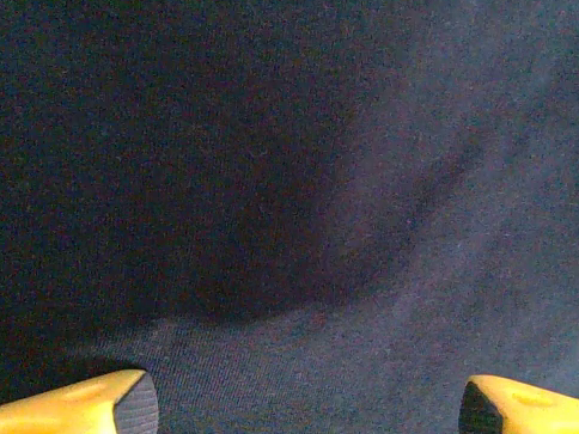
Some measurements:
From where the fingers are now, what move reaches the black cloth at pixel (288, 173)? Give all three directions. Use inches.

left 0.2 / up 1.4 / forward 1.1

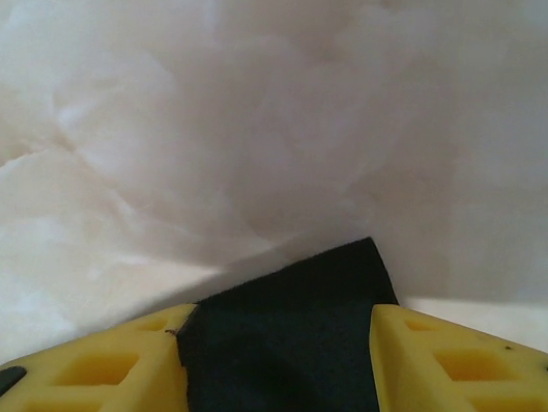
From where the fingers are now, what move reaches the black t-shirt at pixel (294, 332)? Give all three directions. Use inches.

right 0.1 / down 0.4 / forward 0.3

